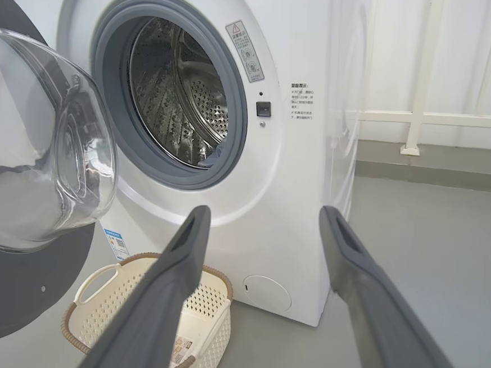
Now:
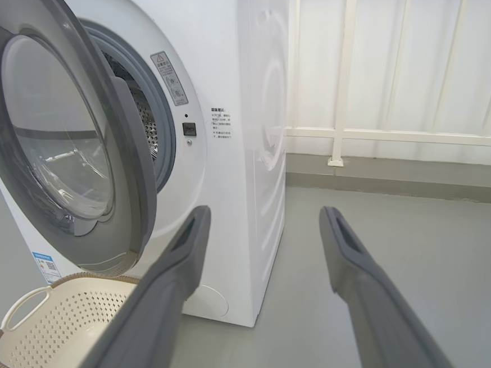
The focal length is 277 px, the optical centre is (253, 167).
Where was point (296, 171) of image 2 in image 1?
[365, 160]
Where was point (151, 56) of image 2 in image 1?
[227, 27]
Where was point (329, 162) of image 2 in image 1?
[402, 150]
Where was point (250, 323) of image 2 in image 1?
[314, 322]
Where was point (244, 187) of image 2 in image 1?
[323, 177]
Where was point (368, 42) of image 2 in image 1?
[459, 11]
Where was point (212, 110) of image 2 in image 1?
[293, 86]
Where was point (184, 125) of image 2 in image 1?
[258, 104]
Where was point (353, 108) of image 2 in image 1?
[434, 89]
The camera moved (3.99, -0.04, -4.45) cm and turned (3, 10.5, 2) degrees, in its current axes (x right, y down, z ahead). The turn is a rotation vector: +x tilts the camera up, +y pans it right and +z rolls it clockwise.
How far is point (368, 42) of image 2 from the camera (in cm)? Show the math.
Same point in image 1: (459, 11)
Lens distortion: too large to triangulate
Depth by eye ≈ 100.4 cm
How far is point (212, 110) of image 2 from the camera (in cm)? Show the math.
Same point in image 1: (293, 86)
Lens distortion: small
Without the rotation = (293, 86) rotated by (-3, -10.5, -2) degrees = (239, 102)
Shift in x = 239 - 212 = 27 px
Pixels from centre = 239 - 253 = -14 px
Depth = (focal length · move right - pixels from centre · move ahead) / shift = (277 · 3.99 - (-14) · (-4.45)) / 27 = (1105.23 - 62.3) / 27 = 1042.93 / 27 = 38.6 cm
